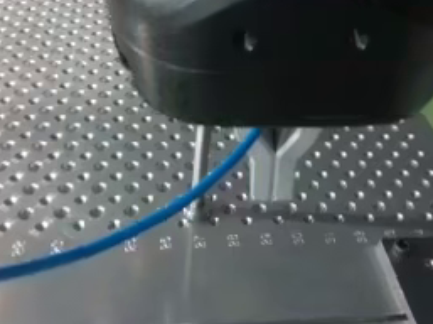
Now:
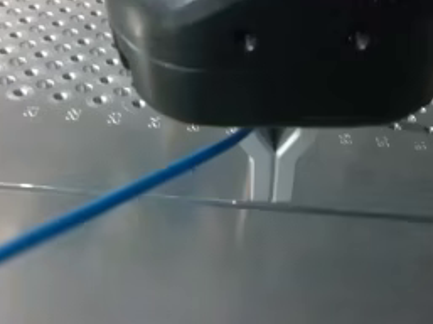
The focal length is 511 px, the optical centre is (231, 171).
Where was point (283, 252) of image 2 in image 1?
out of view
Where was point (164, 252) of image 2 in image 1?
out of view
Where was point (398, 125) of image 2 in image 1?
[311, 217]
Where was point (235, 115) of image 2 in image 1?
on the gripper
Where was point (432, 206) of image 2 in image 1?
[338, 304]
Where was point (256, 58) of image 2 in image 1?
on the gripper
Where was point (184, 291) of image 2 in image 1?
out of view
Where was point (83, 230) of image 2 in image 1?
out of view
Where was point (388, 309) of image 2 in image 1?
out of view
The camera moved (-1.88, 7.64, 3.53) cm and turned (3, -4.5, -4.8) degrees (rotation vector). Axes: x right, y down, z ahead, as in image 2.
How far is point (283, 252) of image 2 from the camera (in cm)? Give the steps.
Match in image 1: out of view, so can't triangulate
Estimated depth ≈ 20.5 cm
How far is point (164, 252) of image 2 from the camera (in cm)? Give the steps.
Match in image 1: out of view, so can't triangulate
Estimated depth ≈ 19.7 cm
